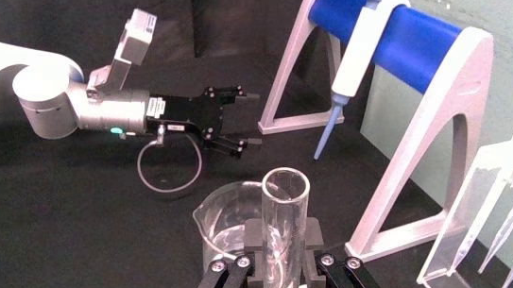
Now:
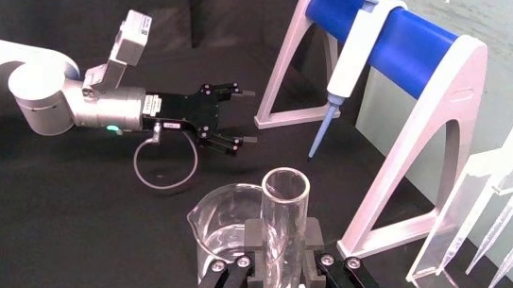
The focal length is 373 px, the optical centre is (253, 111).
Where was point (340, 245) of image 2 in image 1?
[348, 247]
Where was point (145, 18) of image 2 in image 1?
[149, 17]
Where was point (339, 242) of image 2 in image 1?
[347, 244]
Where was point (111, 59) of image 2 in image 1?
[116, 58]
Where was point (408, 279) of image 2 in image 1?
[419, 281]
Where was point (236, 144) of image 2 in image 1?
[241, 145]
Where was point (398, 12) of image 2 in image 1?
[401, 10]
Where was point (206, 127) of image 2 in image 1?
[210, 129]
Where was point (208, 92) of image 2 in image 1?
[212, 94]
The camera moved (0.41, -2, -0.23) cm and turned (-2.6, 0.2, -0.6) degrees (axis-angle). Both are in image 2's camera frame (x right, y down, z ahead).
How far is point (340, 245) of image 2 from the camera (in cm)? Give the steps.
Match in image 1: (348, 247)
Lens distortion: small
Corrected for the turn = (348, 247) rotated by (2.6, -0.2, 0.6) degrees = (344, 229)
Shift in y = 229 − 245 = -16 px
Pixels from centre = 229 − 111 = 118 px
Depth = (focal length × move down − pixels from centre × move ahead) ÷ shift = (373 × (-2) − 118 × (-0.23)) ÷ (-16) = (-746 − (-27.14)) ÷ (-16) = -718.86 ÷ (-16) = 44.9 cm
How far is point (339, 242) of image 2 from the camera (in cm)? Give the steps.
Match in image 1: (347, 244)
Lens distortion: small
Corrected for the turn = (347, 244) rotated by (2.6, -0.2, 0.6) degrees = (343, 226)
Shift in y = 226 − 242 = -16 px
Pixels from centre = 226 − 111 = 115 px
Depth = (focal length × move down − pixels from centre × move ahead) ÷ shift = (373 × (-2) − 115 × (-0.23)) ÷ (-16) = (-746 − (-26.45)) ÷ (-16) = -719.55 ÷ (-16) = 45.0 cm
